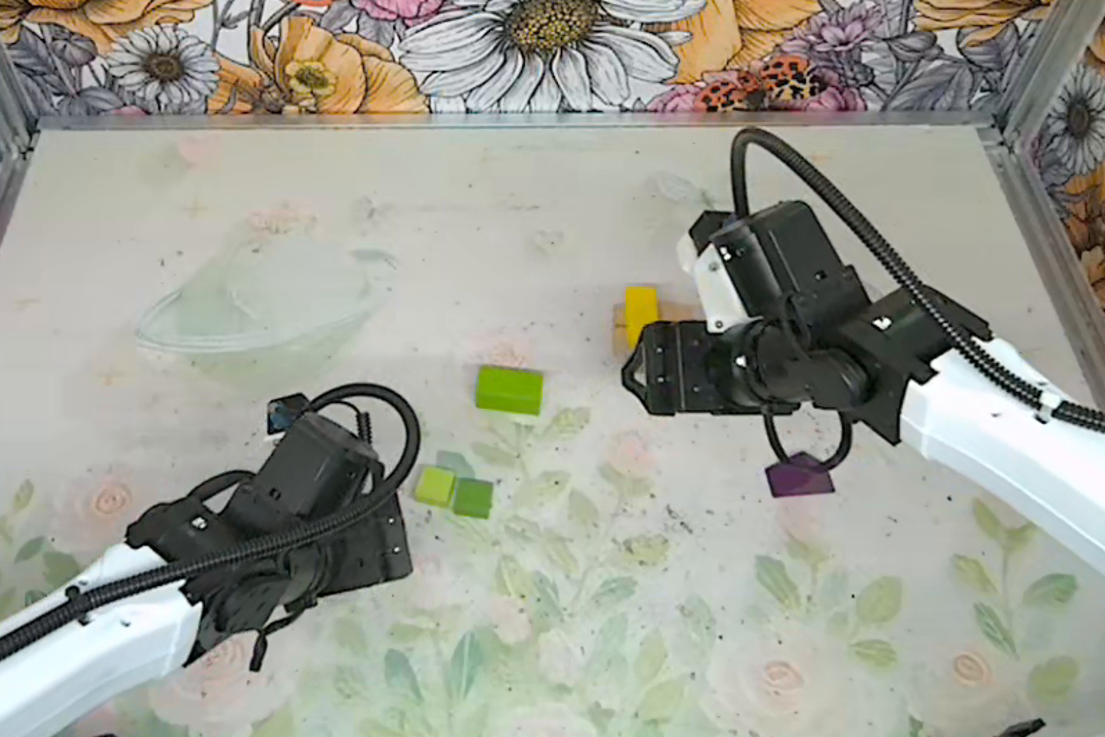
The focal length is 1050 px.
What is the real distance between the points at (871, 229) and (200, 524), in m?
0.42
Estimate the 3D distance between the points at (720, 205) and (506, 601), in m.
0.50
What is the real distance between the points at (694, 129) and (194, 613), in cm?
87.5
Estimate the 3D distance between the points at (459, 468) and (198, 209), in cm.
42.7
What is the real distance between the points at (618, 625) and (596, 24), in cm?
63.4
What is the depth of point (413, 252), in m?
1.12
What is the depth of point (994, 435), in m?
0.53
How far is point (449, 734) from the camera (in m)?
0.81
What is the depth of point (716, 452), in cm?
97.1
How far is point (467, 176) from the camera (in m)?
1.18
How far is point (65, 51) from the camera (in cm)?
120.2
